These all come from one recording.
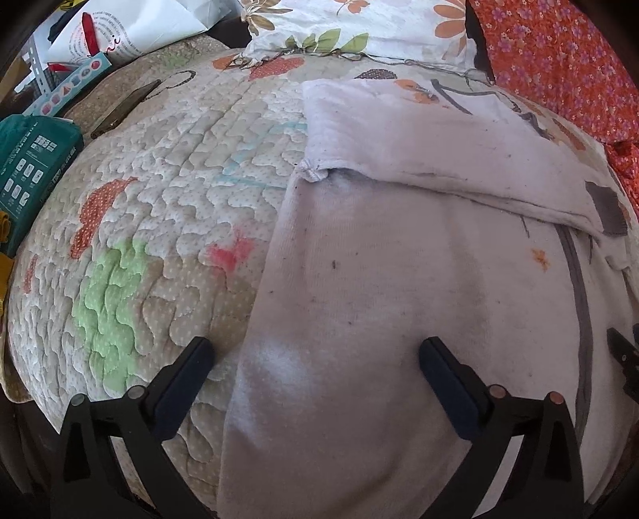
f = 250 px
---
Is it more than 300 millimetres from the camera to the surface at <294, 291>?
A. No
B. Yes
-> A
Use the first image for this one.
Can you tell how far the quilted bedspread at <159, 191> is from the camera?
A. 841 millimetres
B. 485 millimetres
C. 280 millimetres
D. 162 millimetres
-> D
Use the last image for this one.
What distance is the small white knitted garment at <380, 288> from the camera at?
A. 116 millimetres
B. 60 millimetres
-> A
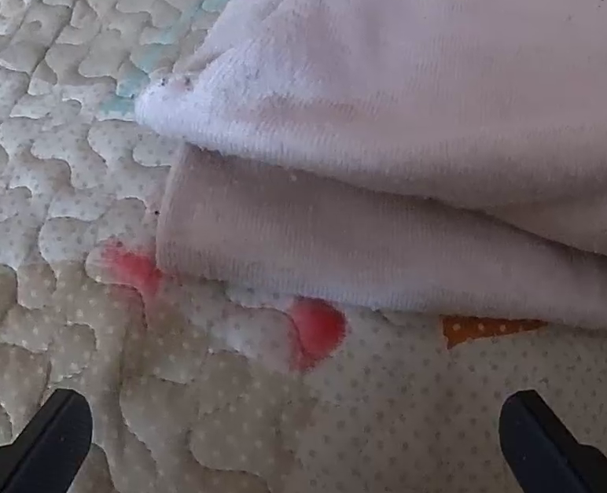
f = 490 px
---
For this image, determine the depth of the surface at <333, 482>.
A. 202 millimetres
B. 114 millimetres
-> B
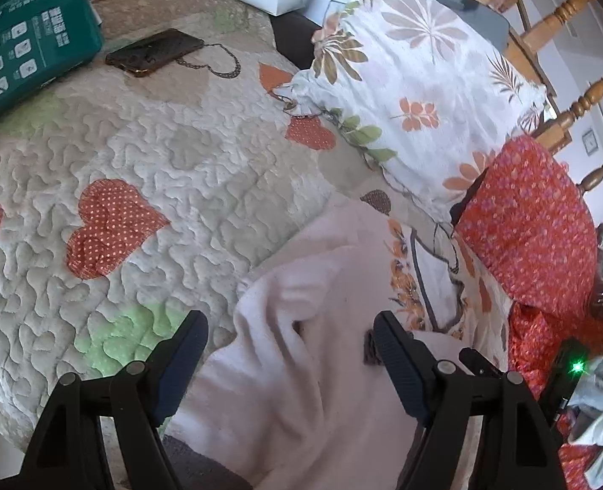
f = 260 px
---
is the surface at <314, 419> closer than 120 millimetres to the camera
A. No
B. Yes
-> A
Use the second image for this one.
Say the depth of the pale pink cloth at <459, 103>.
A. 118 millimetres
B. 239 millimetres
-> A
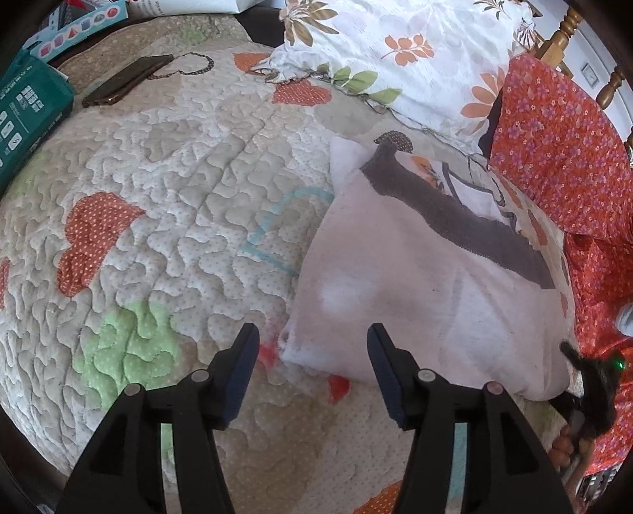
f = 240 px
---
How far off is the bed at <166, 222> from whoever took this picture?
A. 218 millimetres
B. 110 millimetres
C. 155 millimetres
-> C
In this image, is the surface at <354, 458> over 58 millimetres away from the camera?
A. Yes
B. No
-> A
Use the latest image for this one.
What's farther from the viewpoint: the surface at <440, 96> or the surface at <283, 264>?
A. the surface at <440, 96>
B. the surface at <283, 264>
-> A
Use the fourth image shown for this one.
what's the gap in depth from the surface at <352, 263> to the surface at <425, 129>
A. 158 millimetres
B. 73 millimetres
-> A
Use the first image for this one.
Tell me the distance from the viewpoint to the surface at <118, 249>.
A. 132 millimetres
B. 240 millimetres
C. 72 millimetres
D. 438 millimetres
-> A
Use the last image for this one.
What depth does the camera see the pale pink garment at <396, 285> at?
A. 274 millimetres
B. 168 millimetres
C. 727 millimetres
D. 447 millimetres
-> B
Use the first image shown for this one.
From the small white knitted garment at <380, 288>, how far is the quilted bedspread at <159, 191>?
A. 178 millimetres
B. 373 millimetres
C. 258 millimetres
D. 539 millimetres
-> A
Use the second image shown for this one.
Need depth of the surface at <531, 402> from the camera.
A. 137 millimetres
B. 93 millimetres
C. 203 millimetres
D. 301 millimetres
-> B
